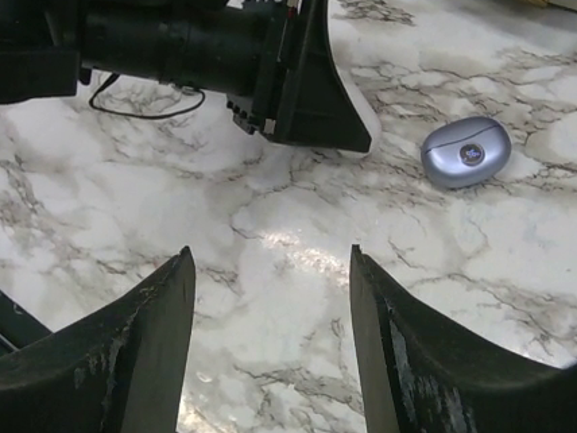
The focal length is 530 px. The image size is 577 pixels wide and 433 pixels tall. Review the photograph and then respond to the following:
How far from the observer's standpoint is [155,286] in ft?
0.38

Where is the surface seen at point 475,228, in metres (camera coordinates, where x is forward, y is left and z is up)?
(0.380, -0.134, -0.009)

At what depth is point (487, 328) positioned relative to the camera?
0.36 metres

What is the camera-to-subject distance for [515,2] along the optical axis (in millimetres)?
431

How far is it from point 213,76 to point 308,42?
63 millimetres

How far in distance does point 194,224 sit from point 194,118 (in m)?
0.10

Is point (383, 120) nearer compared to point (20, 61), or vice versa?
point (20, 61)

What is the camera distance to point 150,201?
1.478 feet

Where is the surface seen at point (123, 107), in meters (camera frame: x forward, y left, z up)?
(0.491, 0.154, 0.102)

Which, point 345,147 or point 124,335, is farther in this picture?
point 345,147

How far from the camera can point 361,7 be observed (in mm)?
464

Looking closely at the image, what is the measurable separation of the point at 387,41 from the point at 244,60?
17.2cm

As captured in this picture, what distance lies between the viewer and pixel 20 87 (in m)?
0.28

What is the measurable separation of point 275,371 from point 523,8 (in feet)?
1.15

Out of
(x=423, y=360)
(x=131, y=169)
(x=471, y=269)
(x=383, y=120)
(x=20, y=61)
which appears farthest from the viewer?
(x=131, y=169)

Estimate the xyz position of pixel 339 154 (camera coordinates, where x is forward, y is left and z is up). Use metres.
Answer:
(0.424, -0.040, 0.050)

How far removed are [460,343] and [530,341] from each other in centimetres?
30.2

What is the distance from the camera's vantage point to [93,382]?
0.07 metres

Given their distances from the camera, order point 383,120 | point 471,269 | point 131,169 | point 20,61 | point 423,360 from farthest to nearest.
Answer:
point 131,169 → point 383,120 → point 471,269 → point 20,61 → point 423,360

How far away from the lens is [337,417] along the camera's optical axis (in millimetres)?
362

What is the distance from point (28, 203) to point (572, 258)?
0.45 metres

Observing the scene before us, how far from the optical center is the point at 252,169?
1.436 feet

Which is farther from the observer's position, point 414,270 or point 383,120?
point 383,120
